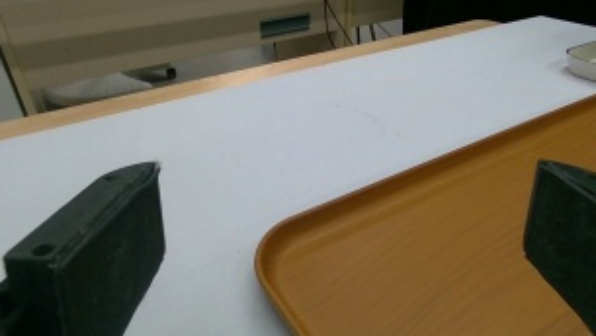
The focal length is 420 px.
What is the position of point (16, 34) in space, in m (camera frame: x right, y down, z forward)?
(-0.771, -0.367, 1.134)

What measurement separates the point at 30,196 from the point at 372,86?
0.295 meters

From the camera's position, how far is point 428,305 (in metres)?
0.185

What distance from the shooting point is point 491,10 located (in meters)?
1.271

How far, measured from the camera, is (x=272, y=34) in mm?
1523

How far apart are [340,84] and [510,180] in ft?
0.652

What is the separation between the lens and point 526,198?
0.248 m

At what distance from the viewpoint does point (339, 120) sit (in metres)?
0.348

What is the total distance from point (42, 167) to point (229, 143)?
13.3 cm

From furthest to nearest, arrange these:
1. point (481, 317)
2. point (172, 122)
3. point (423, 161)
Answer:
1. point (172, 122)
2. point (423, 161)
3. point (481, 317)

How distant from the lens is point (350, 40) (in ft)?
5.521

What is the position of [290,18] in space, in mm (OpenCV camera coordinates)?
(-29, -546, 1526)

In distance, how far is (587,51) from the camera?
442mm

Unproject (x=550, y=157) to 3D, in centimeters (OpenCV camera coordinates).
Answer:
(17.0, -0.7, 28.4)

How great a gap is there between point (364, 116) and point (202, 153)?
137mm

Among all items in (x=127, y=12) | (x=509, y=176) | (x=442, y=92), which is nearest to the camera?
(x=509, y=176)

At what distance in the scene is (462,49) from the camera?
503 millimetres

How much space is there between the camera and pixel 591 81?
0.407 m

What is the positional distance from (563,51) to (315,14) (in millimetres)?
1189

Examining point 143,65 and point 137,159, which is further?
point 143,65

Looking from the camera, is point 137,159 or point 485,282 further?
point 137,159

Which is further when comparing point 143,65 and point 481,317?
point 143,65

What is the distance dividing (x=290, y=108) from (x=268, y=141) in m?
0.061
